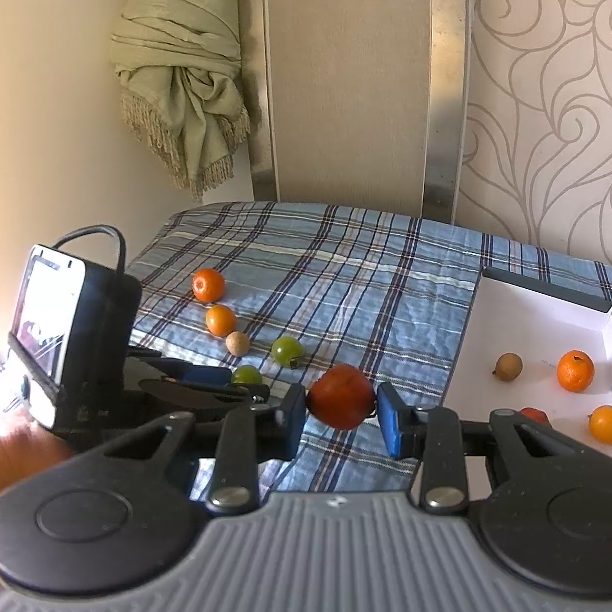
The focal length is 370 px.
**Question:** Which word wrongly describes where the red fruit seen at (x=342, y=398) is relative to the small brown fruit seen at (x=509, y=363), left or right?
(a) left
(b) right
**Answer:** (b) right

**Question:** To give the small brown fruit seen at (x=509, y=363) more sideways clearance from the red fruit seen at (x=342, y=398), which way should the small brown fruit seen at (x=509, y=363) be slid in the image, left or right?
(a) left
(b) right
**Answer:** (b) right

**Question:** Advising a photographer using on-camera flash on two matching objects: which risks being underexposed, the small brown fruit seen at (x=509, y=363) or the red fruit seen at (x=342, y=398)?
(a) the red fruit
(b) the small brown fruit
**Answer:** (b) the small brown fruit

